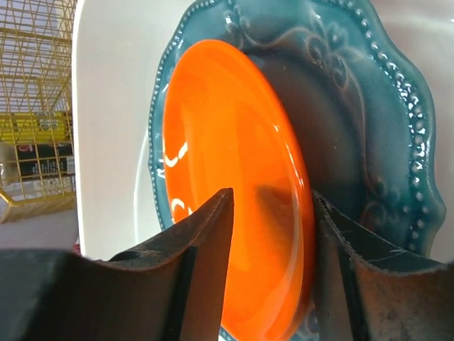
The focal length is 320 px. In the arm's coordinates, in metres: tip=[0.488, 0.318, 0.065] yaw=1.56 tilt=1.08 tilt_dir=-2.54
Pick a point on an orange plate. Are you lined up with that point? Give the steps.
Orange plate: at (229, 137)
Where the gripper would land, going straight down: (274, 194)
Error right in the image ≈ -0.034 m
Error up in the image ≈ 0.027 m
Image right, in the arm's axes = (cos(yaw), sin(yaw)) = (cos(1.56), sin(1.56)) = (0.011, 1.000)
Image up, in the arm's axes = (-sin(yaw), cos(yaw)) = (-1.000, 0.011)
Move = error right × image right + error up × image up = -0.034 × (0.011, 1.000) + 0.027 × (-1.000, 0.011) = (-0.027, -0.034) m
Target = tip + move = (0.488, 0.318) + (-0.027, -0.034) = (0.461, 0.284) m
Length of the move = √((-0.027)² + (-0.034)²) = 0.043 m
Lined up (within 0.02 m)? 0.043 ≥ 0.02, so no
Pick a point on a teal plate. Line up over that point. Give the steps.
Teal plate: at (355, 98)
Where the gripper would land, going straight down: (274, 194)
Error right in the image ≈ 0.042 m
Error up in the image ≈ 0.041 m
Image right, in the arm's axes = (cos(yaw), sin(yaw)) = (cos(1.56), sin(1.56)) = (0.011, 1.000)
Image up, in the arm's axes = (-sin(yaw), cos(yaw)) = (-1.000, 0.011)
Move = error right × image right + error up × image up = 0.042 × (0.011, 1.000) + 0.041 × (-1.000, 0.011) = (-0.041, 0.042) m
Target = tip + move = (0.488, 0.318) + (-0.041, 0.042) = (0.447, 0.360) m
Length of the move = √((-0.041)² + 0.042²) = 0.059 m
Already lined up (within 0.02 m)? 0.059 ≥ 0.02, so no
